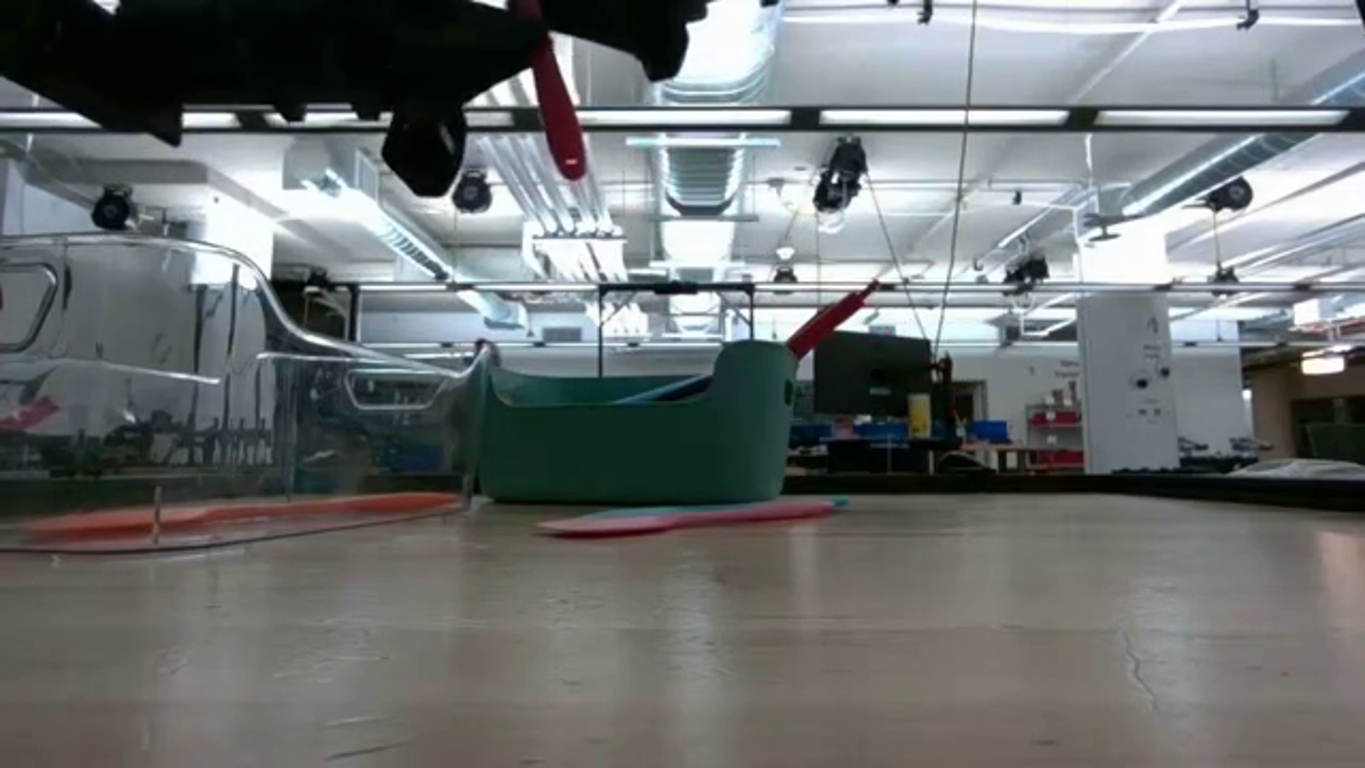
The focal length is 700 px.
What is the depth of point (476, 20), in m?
0.346
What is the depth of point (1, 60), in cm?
34.4
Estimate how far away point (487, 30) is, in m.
0.346
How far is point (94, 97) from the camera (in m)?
0.366
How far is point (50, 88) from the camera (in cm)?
35.2
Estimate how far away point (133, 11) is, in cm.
33.6
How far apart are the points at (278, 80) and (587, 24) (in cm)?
16.0
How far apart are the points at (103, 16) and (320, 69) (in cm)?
12.5
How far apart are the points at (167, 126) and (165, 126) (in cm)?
0.2
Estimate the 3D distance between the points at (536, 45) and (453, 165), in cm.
11.1
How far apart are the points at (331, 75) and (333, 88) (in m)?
0.009
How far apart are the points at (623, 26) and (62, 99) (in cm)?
29.5
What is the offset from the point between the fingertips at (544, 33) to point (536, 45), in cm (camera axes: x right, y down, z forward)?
-0.4, 0.7, 0.0
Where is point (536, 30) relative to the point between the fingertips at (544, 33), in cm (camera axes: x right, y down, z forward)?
-0.3, 0.3, -0.8
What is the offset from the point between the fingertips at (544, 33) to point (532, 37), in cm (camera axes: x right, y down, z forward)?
-0.5, 0.5, -0.7
